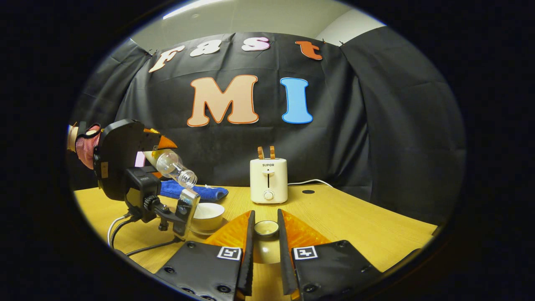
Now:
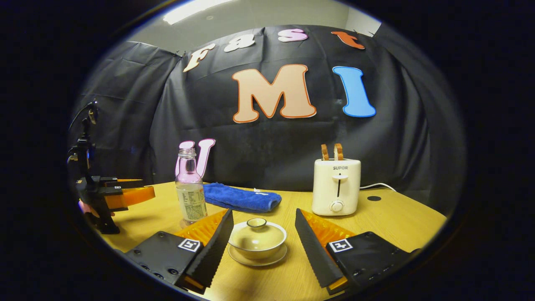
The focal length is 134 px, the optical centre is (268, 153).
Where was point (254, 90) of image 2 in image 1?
[207, 98]
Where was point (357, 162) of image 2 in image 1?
[284, 160]
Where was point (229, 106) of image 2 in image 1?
[185, 110]
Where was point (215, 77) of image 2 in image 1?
[176, 81]
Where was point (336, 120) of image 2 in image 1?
[275, 126]
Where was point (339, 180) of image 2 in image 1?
[268, 174]
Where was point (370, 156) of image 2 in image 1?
[304, 156]
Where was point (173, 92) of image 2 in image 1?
[136, 92]
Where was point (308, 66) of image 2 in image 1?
[258, 77]
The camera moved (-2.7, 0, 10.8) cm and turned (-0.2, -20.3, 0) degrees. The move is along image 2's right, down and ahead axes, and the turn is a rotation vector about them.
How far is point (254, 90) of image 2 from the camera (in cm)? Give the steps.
Same point in image 1: (207, 98)
Lens distortion: too large to triangulate
Estimated depth ≈ 59.9 cm
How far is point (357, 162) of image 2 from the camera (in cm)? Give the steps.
Same point in image 1: (284, 160)
Lens distortion: too large to triangulate
Estimated depth ≈ 27.7 cm
